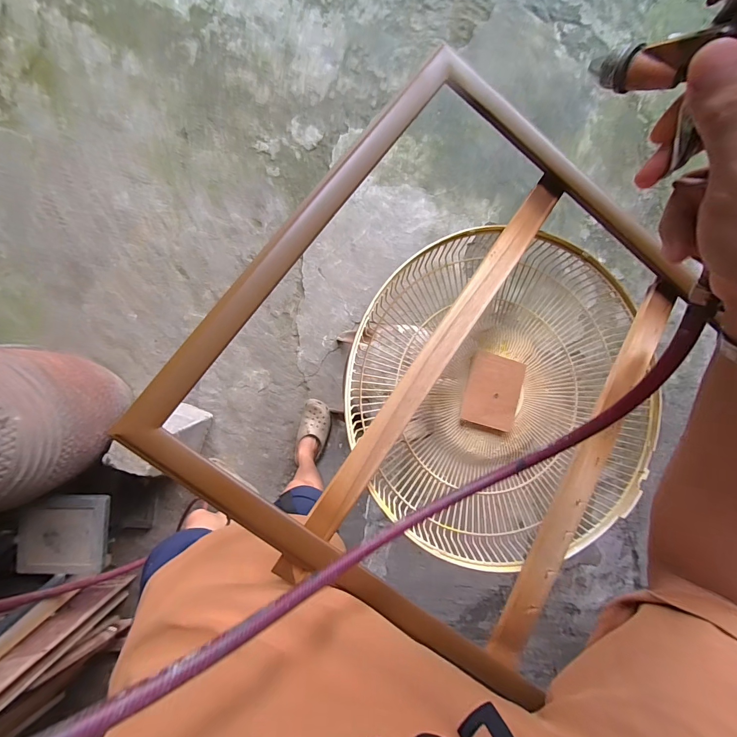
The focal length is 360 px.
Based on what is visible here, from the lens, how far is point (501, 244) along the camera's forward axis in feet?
1.493

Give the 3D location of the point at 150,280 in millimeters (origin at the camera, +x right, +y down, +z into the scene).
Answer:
(-777, -313, 1287)

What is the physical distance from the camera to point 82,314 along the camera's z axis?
125.7 centimetres

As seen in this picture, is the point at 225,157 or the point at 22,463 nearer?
the point at 22,463

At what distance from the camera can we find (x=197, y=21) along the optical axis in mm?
1284

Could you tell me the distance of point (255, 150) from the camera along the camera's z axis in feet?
4.351

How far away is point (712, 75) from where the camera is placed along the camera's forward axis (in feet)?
0.505

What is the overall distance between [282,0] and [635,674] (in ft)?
6.464

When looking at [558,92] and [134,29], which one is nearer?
[134,29]

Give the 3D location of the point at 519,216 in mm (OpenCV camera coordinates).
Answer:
(195, -195, 460)

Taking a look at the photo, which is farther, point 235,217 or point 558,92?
point 558,92

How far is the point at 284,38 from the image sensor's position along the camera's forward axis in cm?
132.8

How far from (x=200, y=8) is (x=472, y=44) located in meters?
1.031

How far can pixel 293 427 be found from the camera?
53.54 inches

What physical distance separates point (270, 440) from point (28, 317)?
0.918m

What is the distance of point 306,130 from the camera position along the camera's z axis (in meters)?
1.347

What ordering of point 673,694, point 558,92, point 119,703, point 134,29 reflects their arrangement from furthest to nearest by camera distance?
1. point 558,92
2. point 134,29
3. point 673,694
4. point 119,703

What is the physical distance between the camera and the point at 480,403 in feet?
1.667

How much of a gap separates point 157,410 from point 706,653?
46.3 centimetres

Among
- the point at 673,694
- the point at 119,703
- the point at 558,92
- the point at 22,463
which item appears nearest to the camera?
the point at 119,703

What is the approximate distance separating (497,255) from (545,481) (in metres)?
0.341

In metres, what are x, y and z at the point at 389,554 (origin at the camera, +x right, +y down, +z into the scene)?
(0.085, 0.745, 1.442)

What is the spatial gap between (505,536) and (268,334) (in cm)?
107.1
